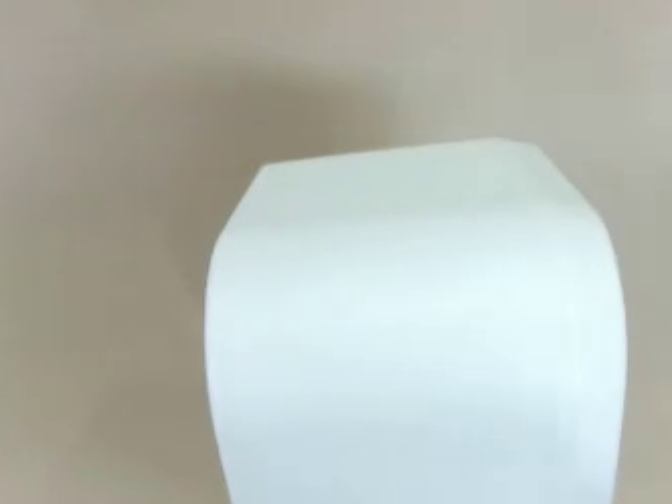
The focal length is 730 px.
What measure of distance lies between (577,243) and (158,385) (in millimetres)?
173

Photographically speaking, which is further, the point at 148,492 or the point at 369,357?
the point at 148,492

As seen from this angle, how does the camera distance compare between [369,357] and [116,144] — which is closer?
[369,357]

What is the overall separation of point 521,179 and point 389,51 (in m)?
0.123

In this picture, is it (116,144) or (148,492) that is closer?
(116,144)

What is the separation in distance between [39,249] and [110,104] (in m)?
0.048

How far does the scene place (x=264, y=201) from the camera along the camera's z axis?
86 mm

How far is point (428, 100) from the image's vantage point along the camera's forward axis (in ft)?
0.660

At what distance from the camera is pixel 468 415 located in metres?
0.073

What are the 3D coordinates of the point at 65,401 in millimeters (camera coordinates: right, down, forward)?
(-86, 46, 219)

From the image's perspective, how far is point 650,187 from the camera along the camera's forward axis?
21.3cm

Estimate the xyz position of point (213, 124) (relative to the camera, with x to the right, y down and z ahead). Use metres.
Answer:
(-0.034, -0.035, 0.199)

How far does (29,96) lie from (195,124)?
49 millimetres

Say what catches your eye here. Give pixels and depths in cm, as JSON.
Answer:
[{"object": "box", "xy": [415, 409], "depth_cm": 7.3}]

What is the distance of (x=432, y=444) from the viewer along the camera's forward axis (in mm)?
74

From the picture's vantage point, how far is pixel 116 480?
22.7cm

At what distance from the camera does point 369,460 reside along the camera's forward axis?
2.97 inches

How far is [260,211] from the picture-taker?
83mm
